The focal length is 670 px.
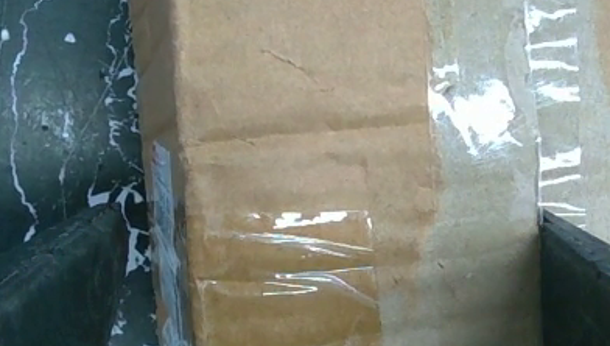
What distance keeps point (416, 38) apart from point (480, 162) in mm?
26

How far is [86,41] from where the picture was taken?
1.002 feet

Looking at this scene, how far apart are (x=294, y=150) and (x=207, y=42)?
0.93 inches

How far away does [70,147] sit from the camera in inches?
11.96

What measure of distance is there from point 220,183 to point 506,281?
0.189 feet

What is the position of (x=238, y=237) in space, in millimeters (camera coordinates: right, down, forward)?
(-11, 11, 115)

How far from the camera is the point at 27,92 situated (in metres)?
0.298

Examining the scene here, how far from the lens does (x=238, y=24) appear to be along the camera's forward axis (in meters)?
0.115

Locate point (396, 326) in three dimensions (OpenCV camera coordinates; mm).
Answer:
(16, 27, 121)

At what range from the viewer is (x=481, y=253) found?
12.6 cm

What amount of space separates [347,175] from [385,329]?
0.028 metres

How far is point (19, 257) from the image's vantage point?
113mm

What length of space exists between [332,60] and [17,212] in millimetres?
224

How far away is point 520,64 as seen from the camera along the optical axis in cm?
13.1

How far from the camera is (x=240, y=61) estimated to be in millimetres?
115

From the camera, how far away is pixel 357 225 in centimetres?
12.0

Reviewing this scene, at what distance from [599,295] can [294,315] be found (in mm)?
50

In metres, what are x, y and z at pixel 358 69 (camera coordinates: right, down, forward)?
(0.010, -0.019, 0.120)
